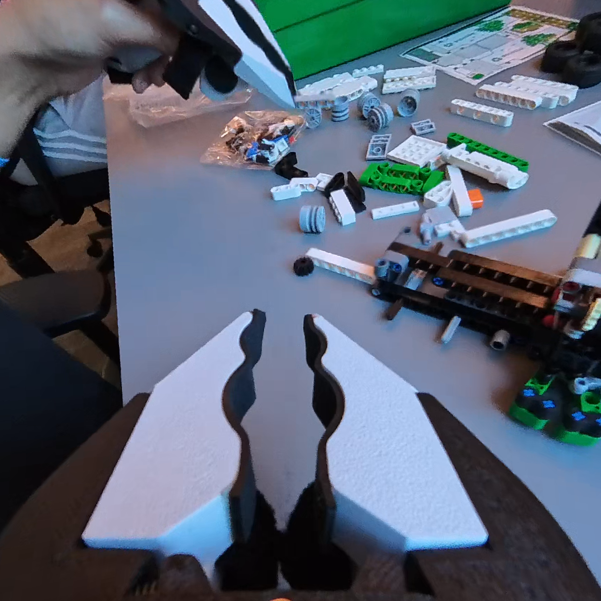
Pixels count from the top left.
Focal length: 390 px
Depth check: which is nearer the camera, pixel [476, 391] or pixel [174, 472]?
pixel [174, 472]

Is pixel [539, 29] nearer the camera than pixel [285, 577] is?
no

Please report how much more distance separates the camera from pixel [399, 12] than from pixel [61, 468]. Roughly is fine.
40cm

